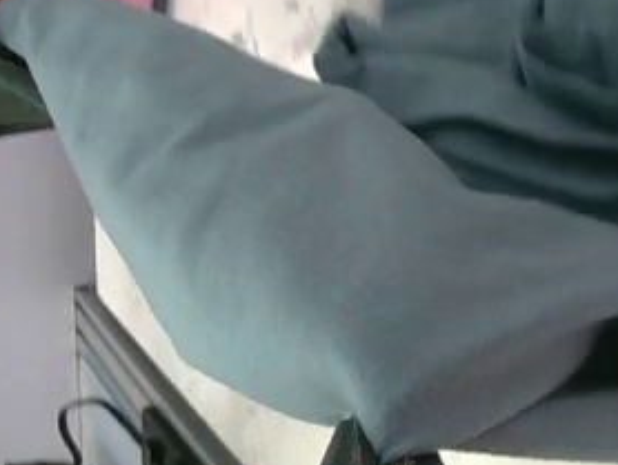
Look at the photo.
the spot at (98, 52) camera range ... 22.9 cm
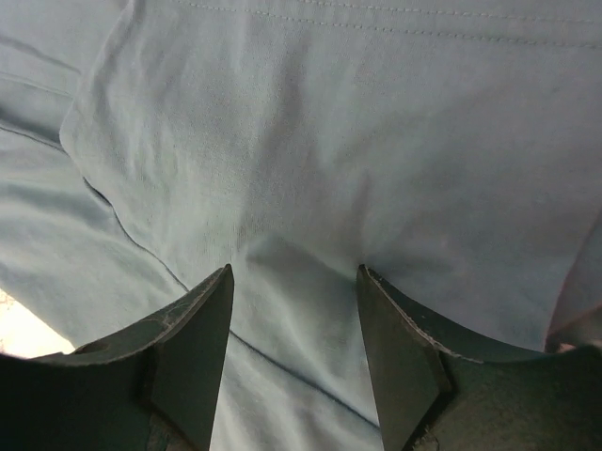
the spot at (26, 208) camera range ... 23.3 cm
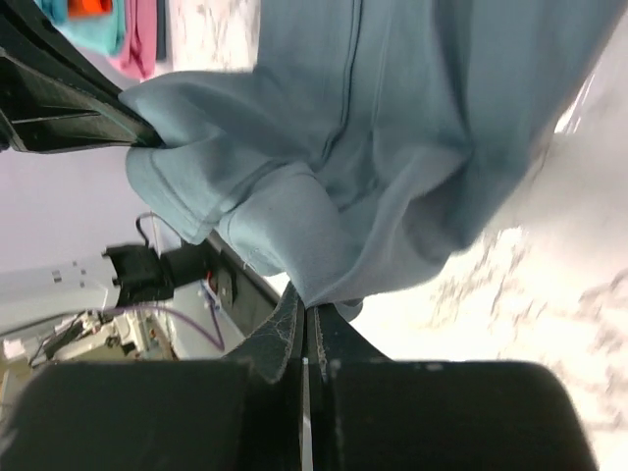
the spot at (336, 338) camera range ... 8.9 cm
